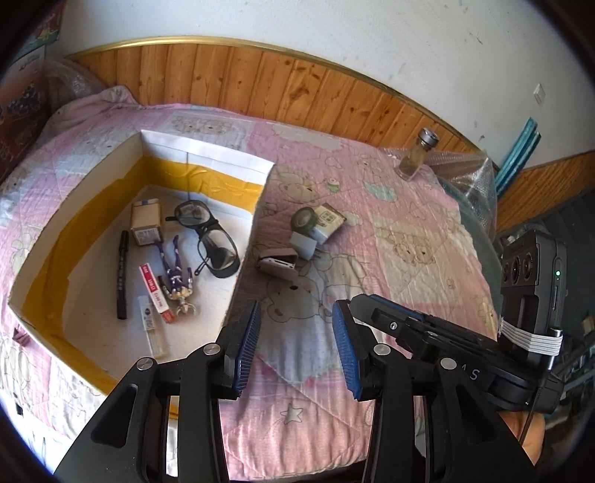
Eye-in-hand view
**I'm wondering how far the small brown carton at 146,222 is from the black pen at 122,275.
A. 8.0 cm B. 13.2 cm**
A.

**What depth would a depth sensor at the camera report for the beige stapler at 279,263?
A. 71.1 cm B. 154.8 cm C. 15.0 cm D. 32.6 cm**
D.

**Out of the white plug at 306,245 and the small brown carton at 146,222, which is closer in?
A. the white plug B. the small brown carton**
B.

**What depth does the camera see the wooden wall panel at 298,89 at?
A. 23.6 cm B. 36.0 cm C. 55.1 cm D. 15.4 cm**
C.

